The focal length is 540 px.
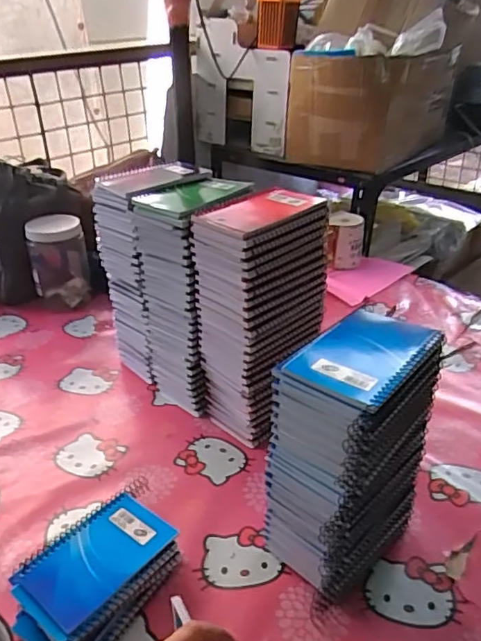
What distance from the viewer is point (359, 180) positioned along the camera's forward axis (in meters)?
1.145

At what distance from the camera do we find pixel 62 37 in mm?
1890

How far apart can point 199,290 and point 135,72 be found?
851 millimetres

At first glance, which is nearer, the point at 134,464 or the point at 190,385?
the point at 134,464

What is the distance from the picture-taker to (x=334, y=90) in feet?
3.527

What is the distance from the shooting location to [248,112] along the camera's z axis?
1346mm

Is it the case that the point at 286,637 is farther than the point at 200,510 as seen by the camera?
No

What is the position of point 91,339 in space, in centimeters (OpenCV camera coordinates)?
(-25.0, 3.2, 90.2)

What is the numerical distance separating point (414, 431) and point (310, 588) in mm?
179

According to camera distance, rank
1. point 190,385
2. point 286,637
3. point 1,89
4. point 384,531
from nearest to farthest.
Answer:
point 286,637 < point 384,531 < point 190,385 < point 1,89

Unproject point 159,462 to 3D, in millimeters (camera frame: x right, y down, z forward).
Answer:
(-100, 175, 657)

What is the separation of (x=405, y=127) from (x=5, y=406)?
0.929 metres

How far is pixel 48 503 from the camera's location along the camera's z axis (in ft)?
1.962

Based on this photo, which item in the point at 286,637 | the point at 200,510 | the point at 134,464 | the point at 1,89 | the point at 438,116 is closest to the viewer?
the point at 286,637

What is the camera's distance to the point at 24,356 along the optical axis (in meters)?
0.858

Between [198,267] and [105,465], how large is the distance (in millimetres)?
268

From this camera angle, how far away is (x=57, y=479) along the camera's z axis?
25.00 inches

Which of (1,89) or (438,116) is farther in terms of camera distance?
(438,116)

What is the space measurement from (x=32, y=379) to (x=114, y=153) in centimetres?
66.5

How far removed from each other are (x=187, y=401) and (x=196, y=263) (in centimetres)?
21.8

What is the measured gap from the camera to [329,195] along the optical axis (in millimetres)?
1700

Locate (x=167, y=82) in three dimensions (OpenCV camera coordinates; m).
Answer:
(-0.167, -0.540, 1.262)

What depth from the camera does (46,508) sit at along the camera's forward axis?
591mm
